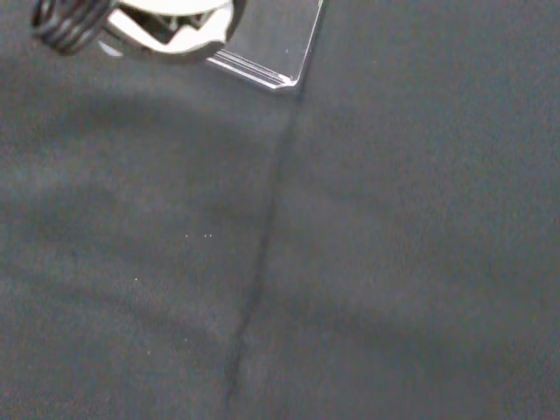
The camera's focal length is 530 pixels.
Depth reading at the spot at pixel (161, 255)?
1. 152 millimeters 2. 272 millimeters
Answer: 2.
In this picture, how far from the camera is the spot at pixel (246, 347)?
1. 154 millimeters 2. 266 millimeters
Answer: 2.
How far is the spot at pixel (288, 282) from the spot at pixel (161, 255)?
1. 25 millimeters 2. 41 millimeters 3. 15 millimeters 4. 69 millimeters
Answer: 4.
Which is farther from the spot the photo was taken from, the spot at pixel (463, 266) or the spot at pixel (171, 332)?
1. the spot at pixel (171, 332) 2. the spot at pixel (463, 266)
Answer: 2.
